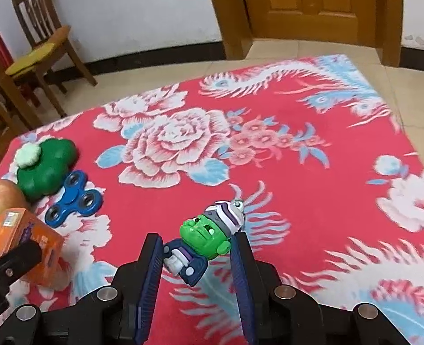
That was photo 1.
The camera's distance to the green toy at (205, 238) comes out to 0.119 metres.
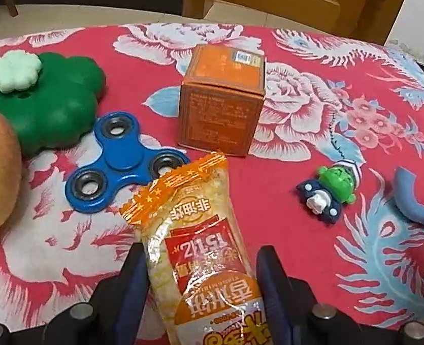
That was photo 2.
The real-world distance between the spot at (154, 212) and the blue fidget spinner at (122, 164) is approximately 0.059 metres.
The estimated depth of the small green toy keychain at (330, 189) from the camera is 0.168 metres.
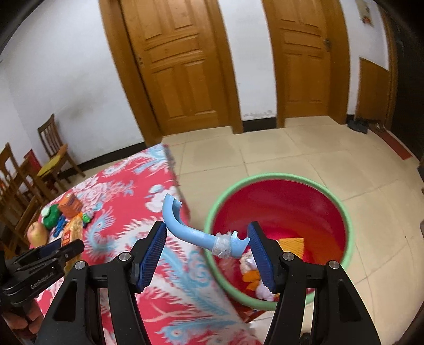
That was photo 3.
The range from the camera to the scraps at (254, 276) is 0.355 metres.
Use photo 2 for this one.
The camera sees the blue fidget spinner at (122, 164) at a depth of 0.169 metres.
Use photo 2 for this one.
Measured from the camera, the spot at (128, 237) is 0.154 metres away.
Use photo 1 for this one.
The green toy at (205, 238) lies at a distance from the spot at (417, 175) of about 0.186 metres.
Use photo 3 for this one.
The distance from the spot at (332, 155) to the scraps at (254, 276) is 1.212 metres.
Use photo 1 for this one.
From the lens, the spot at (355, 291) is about 0.145 metres away.
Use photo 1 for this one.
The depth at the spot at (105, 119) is 0.353 metres.
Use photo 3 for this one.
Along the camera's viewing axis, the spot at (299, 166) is 1.048 metres out.
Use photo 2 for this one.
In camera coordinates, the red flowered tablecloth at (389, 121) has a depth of 0.236 metres.
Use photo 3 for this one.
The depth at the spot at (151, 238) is 0.092 metres.
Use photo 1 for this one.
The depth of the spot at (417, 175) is 0.181 metres.
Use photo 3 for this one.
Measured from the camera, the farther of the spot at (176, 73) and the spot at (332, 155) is the spot at (176, 73).
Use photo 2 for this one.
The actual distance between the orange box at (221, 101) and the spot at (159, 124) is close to 0.058 metres.
